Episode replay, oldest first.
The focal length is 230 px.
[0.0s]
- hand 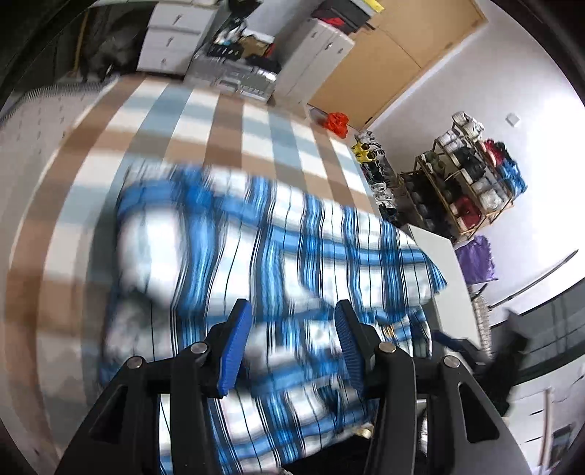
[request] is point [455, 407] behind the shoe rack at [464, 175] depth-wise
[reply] no
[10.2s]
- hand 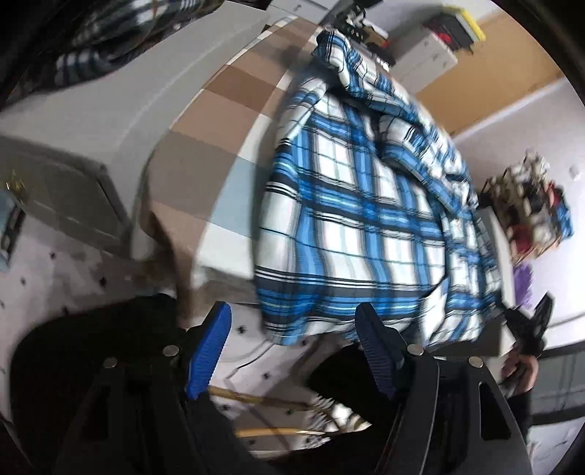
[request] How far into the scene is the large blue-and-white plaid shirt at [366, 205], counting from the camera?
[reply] approx. 0.21 m
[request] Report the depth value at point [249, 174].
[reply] approx. 0.16 m
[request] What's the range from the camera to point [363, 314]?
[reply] approx. 0.10 m
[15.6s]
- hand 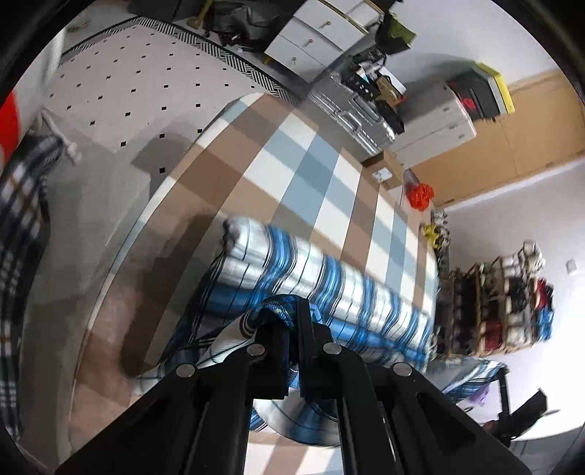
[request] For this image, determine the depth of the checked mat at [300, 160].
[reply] approx. 0.31 m
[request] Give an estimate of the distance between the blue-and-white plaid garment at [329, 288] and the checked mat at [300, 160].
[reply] approx. 0.19 m
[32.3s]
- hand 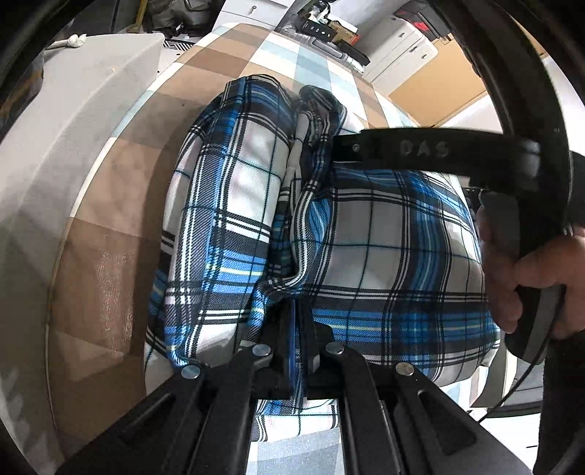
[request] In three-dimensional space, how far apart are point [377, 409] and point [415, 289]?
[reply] approx. 0.10 m
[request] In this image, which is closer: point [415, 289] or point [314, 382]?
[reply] point [314, 382]
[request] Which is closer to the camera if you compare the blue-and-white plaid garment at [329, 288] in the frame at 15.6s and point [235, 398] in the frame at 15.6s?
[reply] point [235, 398] in the frame at 15.6s
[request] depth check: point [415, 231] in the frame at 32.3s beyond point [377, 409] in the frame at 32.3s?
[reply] yes
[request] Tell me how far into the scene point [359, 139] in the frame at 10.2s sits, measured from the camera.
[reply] approx. 0.24 m
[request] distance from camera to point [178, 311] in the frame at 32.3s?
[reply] approx. 0.08 m
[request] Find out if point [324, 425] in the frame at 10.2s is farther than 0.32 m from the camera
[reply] yes
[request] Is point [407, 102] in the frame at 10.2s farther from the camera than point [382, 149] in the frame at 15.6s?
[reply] no
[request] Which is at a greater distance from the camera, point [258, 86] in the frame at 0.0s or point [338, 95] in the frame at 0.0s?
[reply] point [338, 95] in the frame at 0.0s
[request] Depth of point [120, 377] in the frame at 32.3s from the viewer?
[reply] approx. 0.07 m
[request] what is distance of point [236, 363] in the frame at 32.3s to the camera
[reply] approx. 0.07 m
